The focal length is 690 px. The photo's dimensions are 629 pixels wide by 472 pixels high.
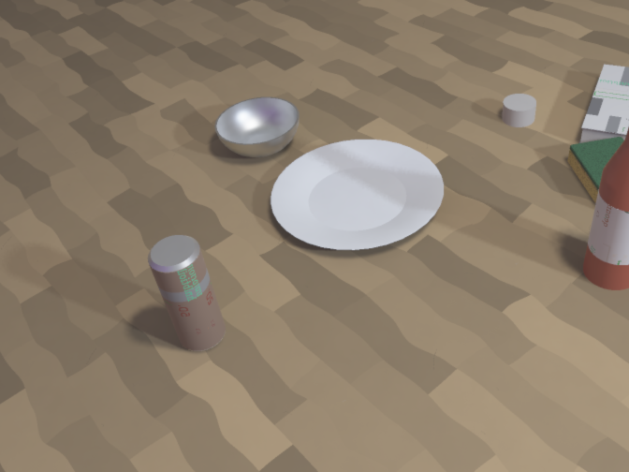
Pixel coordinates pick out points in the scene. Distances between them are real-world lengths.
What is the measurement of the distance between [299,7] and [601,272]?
88.4 cm

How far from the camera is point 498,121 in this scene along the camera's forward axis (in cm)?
101.6

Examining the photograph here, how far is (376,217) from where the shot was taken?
885 mm

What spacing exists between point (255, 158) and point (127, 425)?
17.85 inches

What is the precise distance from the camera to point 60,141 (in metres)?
1.118

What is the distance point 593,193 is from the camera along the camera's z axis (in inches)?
33.79

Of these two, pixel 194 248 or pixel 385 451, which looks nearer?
pixel 385 451

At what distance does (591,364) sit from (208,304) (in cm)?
39.8

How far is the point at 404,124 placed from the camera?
1.040 meters

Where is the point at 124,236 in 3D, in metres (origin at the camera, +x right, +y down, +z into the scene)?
(-0.256, 0.001, 0.925)

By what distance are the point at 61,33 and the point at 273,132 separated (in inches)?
25.45

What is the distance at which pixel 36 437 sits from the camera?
707mm

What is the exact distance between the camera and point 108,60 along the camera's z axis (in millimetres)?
1312

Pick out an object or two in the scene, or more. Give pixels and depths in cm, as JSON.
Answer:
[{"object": "plate", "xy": [357, 194], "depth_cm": 92.5}, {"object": "bowl", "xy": [257, 125], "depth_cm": 106.6}, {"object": "cylinder", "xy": [519, 110], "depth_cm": 98.2}]

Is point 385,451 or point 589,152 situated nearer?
point 385,451

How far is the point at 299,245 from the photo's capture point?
0.870 metres

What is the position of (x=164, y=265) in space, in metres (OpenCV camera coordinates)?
(-0.147, 0.029, 0.676)
